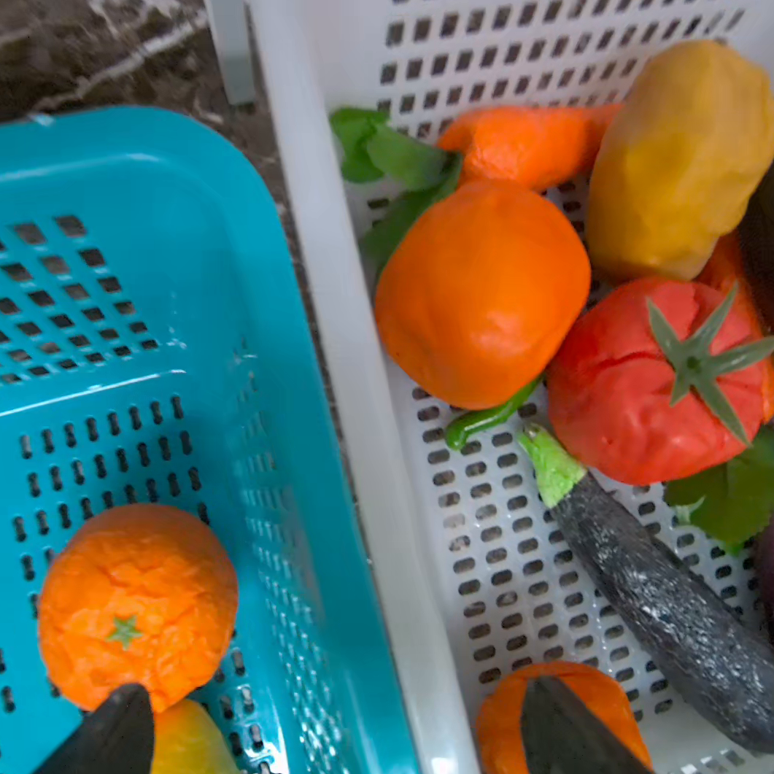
**To extend this photo's scene beyond the gripper, continuing away from the tomato at x=626, y=387, should I add canvas on the right or left edge?**
Left

**Suppose the tomato at x=626, y=387 gets nudged to the left in the picture; would it end up more centred?**
Yes

